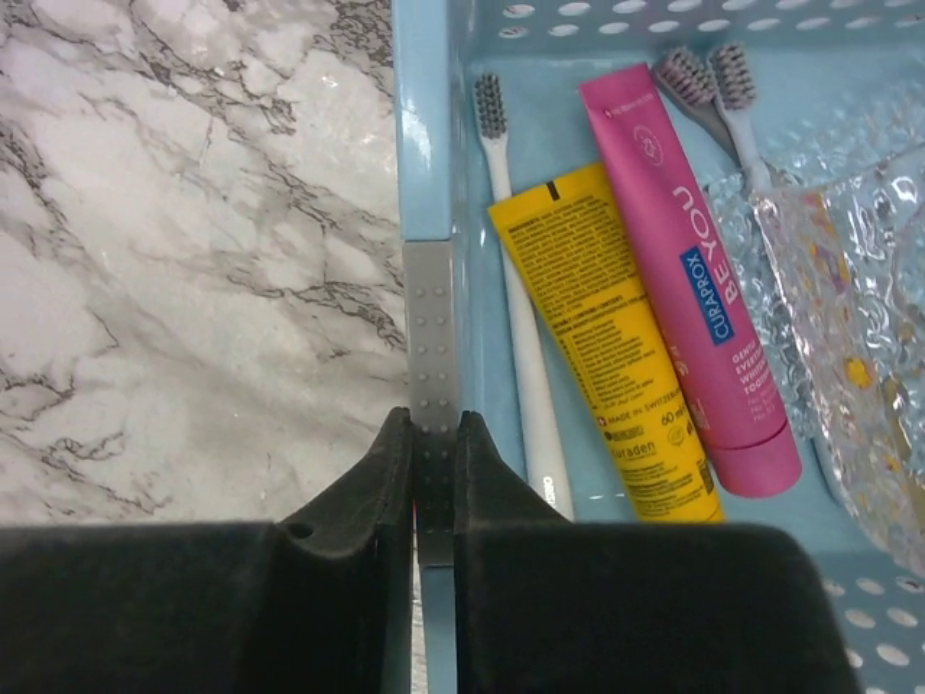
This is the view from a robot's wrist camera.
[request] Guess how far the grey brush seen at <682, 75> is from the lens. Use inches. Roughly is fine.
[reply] About 7 in.
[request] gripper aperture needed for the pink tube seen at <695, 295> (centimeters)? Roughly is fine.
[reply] About 3 cm.
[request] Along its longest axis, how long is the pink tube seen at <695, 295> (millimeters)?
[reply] About 146 mm.
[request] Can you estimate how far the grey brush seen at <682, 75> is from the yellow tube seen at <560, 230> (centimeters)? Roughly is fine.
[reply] About 6 cm.
